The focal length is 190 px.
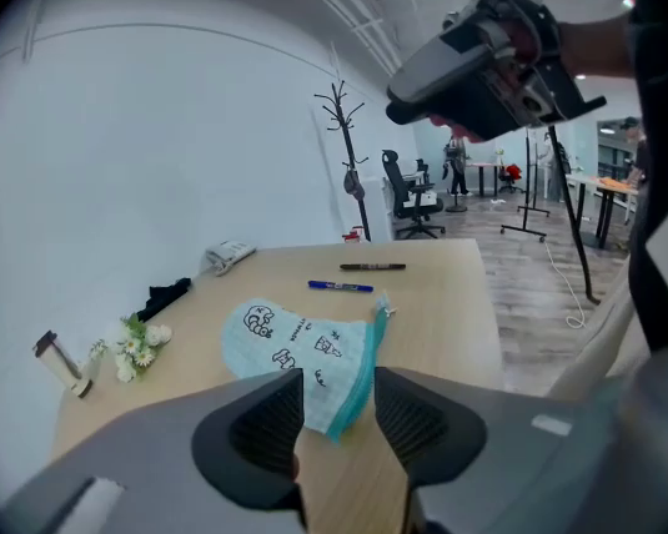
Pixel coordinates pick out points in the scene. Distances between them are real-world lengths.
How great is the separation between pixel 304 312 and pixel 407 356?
0.612 ft

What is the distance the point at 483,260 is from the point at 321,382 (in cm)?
202.6

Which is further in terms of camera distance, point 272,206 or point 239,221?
point 272,206

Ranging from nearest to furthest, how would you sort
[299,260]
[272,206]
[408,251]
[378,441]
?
[378,441]
[408,251]
[299,260]
[272,206]

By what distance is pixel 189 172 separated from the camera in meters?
0.70

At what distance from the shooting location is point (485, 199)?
3.29 m

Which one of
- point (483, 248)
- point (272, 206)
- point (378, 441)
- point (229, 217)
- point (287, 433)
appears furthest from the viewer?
point (483, 248)

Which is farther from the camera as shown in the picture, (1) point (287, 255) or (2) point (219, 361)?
(1) point (287, 255)

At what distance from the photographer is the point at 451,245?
15.24 inches

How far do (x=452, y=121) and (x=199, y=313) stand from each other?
23.54 inches

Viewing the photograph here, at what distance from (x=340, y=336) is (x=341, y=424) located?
3.69 inches

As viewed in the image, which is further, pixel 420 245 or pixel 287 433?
pixel 420 245

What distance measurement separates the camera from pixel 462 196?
3.68 metres

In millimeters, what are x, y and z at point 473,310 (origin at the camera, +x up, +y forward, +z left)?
(-56, 212, -188)

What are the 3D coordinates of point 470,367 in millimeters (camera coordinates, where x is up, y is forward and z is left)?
(-101, 149, -138)

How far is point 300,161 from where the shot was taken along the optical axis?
1.31 metres

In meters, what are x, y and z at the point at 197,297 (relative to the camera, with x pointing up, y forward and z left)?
(-0.092, 0.523, 0.433)

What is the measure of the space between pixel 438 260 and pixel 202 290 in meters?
0.71

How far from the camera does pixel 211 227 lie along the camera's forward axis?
81.2cm

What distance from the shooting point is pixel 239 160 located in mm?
908

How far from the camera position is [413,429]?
58 mm

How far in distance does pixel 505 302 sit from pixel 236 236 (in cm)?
177.1

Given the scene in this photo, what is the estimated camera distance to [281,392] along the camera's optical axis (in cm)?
7.1
